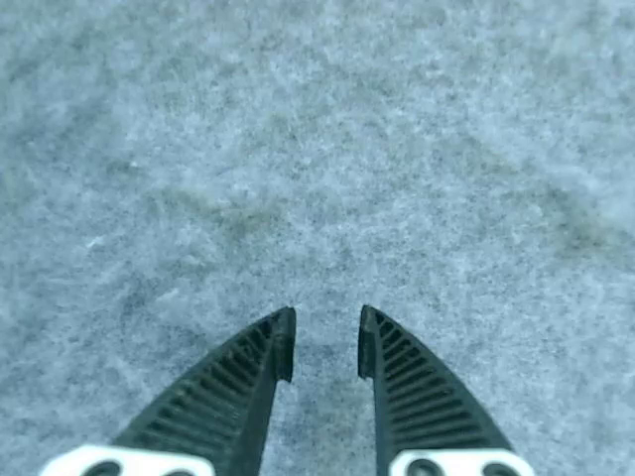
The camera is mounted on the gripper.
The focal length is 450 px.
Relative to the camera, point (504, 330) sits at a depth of 13.3cm.
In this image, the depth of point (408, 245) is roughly 13.8cm.
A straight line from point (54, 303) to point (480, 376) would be 13.2cm long.
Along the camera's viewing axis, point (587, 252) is 13.5cm out.
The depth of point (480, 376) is 13.2cm.
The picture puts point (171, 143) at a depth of 14.5cm.
